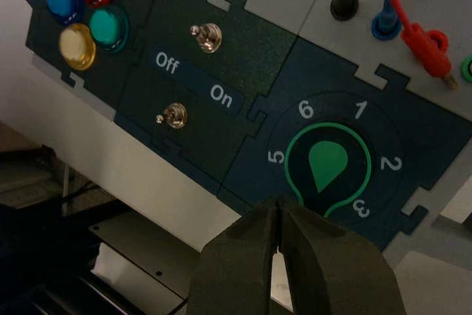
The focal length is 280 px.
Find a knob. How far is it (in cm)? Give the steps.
Pixel: (327, 164)
Edges: (304, 129), (352, 201)
Size in the image = sqrt((352 - 304)^2 + (201 - 129)^2) = 87 px
True size ≈ 4.1 cm
Distance = focal length * true size / size in the image = 280 * 4.1 / 87 = 13.2 cm
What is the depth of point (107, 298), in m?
0.340
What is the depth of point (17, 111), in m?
0.378
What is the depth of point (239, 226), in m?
0.100
